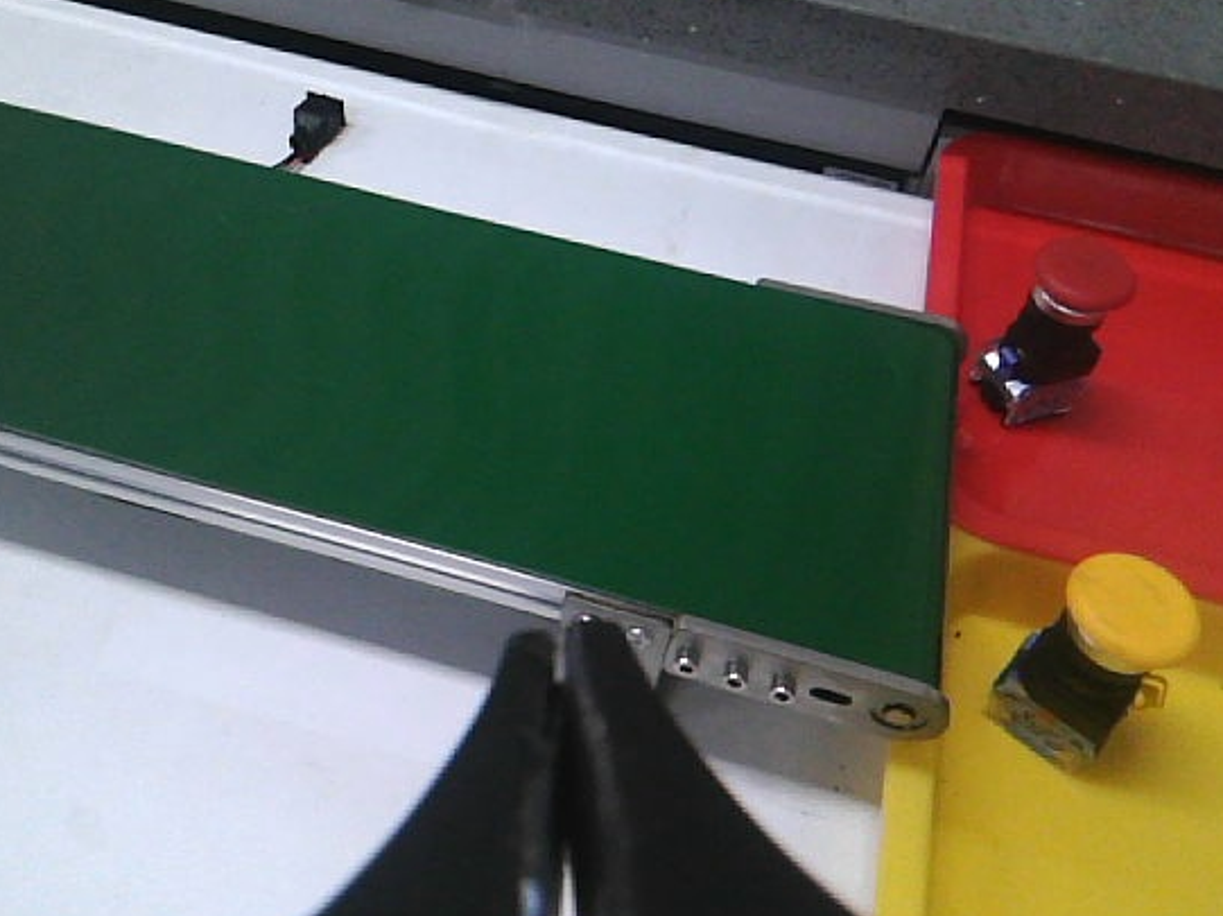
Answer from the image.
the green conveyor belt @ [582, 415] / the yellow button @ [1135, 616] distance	7 inches
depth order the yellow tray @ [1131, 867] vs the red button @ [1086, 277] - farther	The red button
